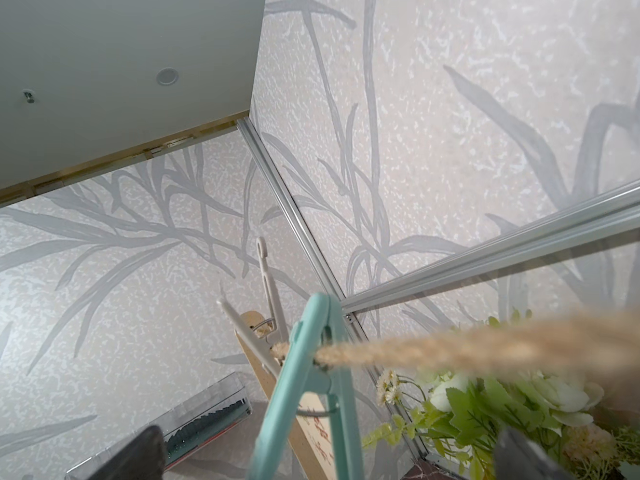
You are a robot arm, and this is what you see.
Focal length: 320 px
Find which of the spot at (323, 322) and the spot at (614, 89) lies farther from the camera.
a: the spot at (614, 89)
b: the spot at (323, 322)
a
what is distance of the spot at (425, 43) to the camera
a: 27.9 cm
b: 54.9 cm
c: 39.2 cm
c
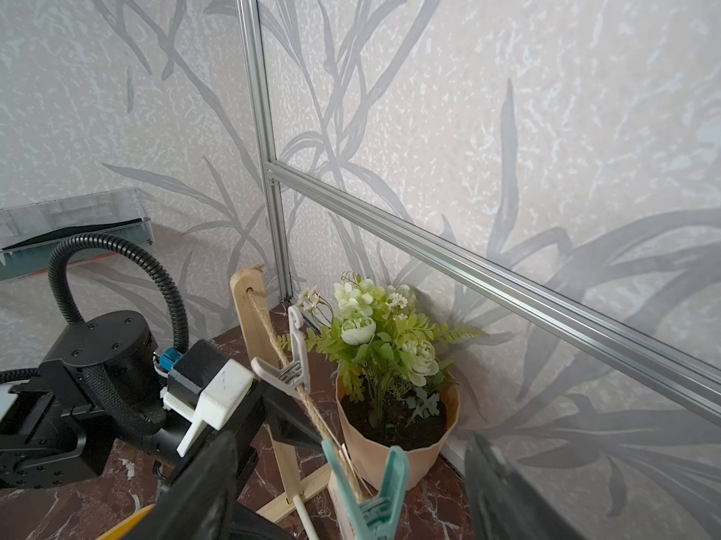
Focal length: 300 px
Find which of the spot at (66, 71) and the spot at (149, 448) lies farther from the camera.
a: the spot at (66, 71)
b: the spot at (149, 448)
a
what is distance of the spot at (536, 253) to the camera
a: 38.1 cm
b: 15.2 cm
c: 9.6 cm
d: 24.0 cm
a
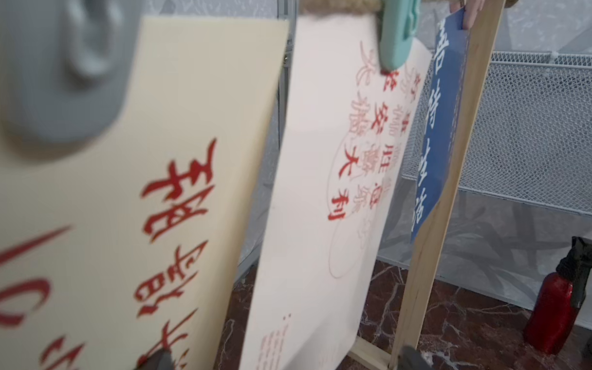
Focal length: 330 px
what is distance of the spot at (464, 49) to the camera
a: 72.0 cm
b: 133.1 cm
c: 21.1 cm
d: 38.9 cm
c
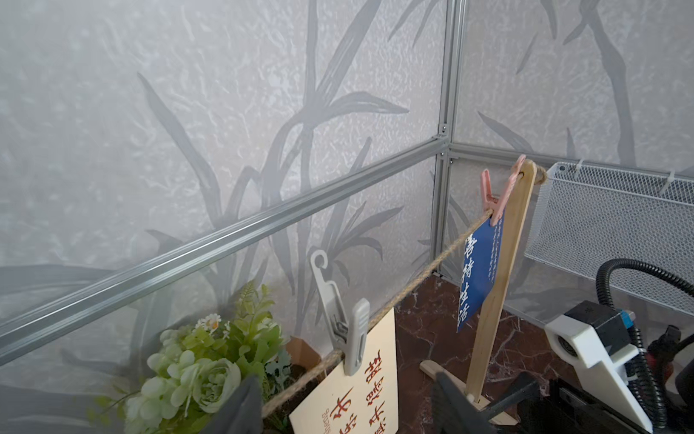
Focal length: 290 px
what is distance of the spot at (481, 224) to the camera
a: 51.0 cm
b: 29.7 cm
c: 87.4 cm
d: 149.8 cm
b
